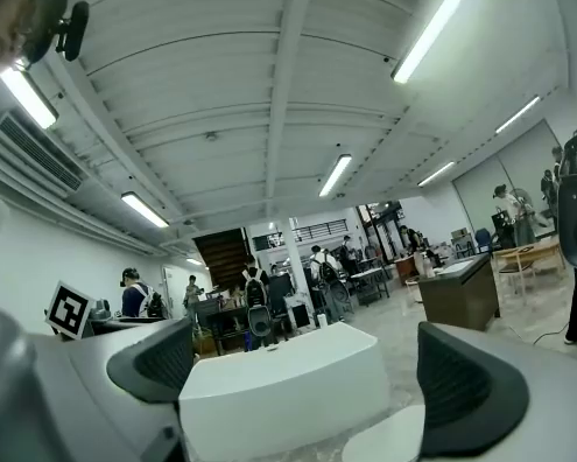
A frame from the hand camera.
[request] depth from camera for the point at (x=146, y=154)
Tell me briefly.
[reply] Relative to the camera, the point at (x=146, y=154) sits at a depth of 5.6 ft.
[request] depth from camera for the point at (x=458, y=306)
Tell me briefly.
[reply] Relative to the camera, the point at (x=458, y=306) sits at a depth of 3.2 ft.
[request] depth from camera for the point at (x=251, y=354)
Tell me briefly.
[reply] Relative to the camera, the point at (x=251, y=354) sits at a depth of 4.4 ft.
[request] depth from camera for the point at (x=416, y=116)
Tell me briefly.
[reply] Relative to the camera, the point at (x=416, y=116) sits at a depth of 6.0 ft.
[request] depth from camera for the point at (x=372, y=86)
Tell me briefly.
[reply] Relative to the camera, the point at (x=372, y=86) sits at a depth of 5.2 ft.
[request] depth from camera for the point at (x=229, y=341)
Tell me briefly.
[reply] Relative to the camera, the point at (x=229, y=341) sits at a depth of 10.4 ft.
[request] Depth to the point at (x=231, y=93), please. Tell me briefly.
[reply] The distance from the camera to the point at (x=231, y=93) is 4.7 ft.
